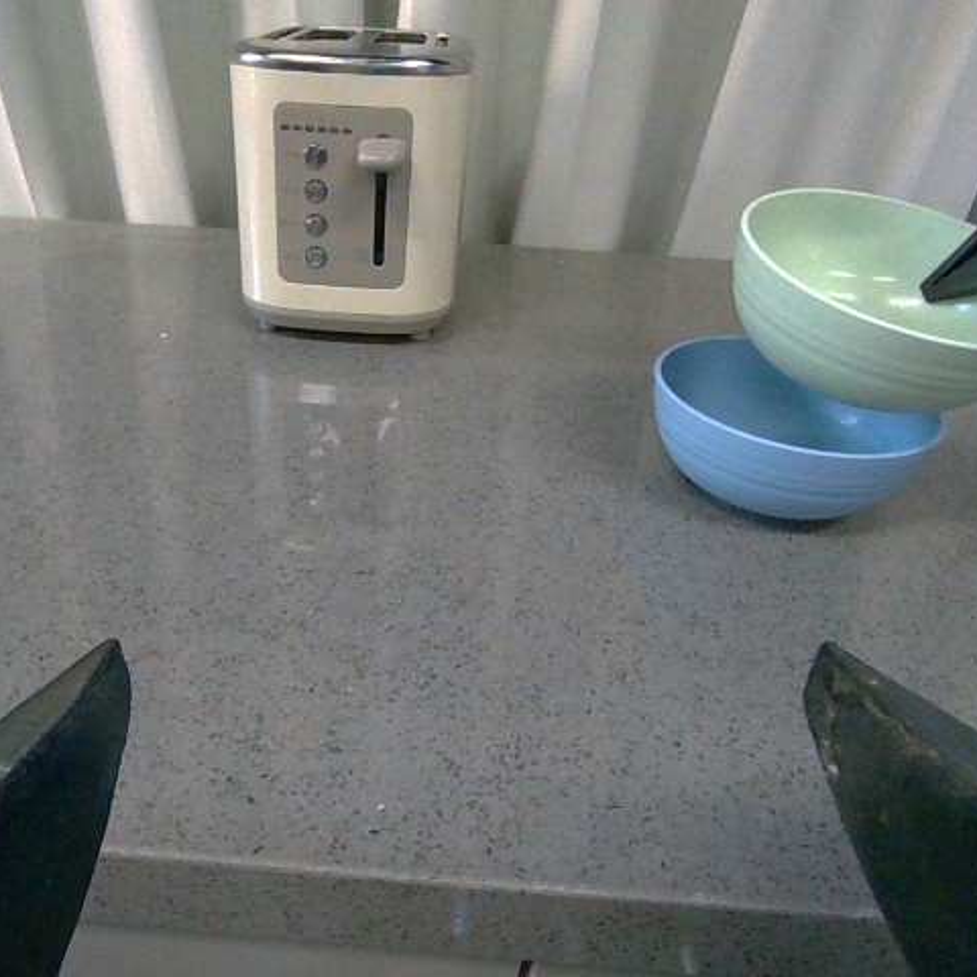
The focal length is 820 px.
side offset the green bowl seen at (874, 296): Right 245 mm
